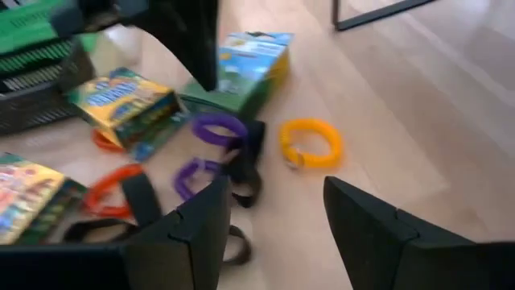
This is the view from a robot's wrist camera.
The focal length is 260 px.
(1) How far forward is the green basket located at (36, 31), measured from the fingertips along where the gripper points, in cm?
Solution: 27.7
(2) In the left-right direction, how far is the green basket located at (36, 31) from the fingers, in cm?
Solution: left by 30.2
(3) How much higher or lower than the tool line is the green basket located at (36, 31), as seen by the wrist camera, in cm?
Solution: up by 7.4
